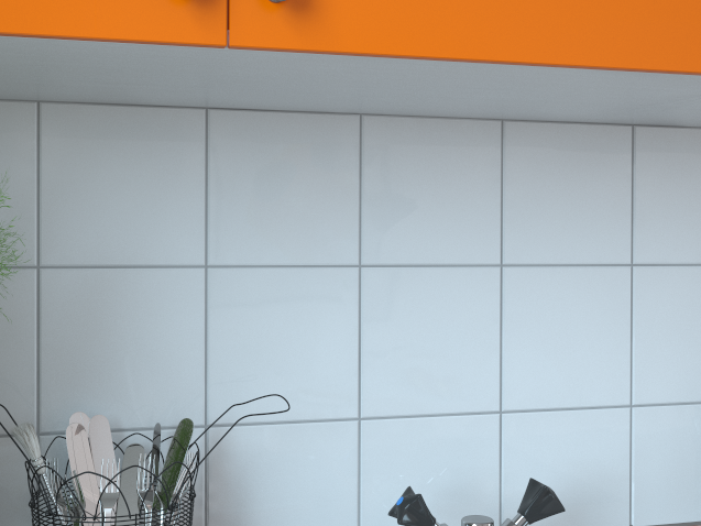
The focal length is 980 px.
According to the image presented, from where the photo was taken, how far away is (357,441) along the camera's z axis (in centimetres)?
119

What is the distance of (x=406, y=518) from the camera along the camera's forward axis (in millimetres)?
1070

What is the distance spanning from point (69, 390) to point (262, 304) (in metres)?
0.24

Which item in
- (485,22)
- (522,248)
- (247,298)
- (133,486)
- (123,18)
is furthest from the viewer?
(522,248)

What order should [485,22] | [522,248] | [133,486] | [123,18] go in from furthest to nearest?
[522,248] > [133,486] > [485,22] > [123,18]

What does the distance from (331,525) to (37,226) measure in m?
0.49

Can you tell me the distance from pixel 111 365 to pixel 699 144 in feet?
2.67

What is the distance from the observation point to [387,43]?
815 mm

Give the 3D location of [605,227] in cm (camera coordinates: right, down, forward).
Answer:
(33, -5, 127)

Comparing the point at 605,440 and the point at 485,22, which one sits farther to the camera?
the point at 605,440

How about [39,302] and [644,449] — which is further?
[644,449]

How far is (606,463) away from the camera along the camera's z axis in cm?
128

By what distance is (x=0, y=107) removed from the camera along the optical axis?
3.52 feet

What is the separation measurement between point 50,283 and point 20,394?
0.13m

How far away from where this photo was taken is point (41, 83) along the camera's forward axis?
3.17 feet

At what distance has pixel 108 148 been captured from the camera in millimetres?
1105

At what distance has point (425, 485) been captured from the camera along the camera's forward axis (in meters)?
1.22

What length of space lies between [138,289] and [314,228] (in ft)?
0.72

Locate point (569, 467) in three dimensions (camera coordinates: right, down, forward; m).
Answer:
(0.28, 0.26, 1.27)

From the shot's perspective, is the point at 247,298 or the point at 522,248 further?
the point at 522,248

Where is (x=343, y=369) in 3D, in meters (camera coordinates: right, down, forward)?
(-0.01, 0.13, 1.18)

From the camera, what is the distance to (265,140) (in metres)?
1.15

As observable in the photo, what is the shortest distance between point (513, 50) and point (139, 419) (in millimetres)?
597
